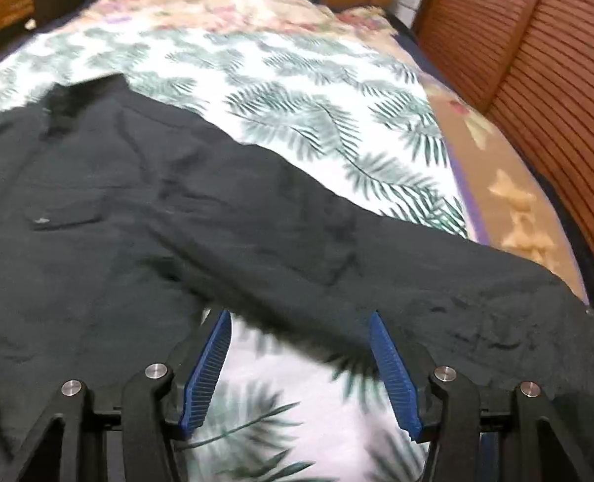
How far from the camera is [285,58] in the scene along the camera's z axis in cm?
52.4

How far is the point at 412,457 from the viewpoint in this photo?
6.12 inches

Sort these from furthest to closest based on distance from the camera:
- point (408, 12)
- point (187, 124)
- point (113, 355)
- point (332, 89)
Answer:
point (408, 12) → point (332, 89) → point (187, 124) → point (113, 355)

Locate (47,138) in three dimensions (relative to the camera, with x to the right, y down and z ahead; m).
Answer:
(-0.317, -0.128, 0.272)

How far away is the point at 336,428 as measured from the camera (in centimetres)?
17.0

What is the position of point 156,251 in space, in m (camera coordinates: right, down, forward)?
(-0.099, 0.008, 0.199)

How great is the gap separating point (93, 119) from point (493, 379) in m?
0.484

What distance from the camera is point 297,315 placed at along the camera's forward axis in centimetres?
17.9

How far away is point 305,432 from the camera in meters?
0.166

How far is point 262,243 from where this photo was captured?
207mm

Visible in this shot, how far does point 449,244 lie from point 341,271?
0.109 meters

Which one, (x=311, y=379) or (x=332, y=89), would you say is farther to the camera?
(x=332, y=89)

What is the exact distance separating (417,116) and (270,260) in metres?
0.309

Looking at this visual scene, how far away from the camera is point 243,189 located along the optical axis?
227 mm

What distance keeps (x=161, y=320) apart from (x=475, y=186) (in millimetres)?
335

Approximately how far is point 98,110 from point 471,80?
35.87 inches

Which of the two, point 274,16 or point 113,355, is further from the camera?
point 274,16

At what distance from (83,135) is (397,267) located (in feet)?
1.189

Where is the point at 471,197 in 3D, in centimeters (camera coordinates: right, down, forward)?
(19.1, -4.8, 29.3)

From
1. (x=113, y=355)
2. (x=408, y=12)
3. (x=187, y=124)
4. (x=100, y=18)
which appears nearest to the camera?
(x=113, y=355)

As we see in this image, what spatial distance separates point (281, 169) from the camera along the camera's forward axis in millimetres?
244

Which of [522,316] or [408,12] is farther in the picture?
[408,12]

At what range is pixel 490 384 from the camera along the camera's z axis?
171 mm
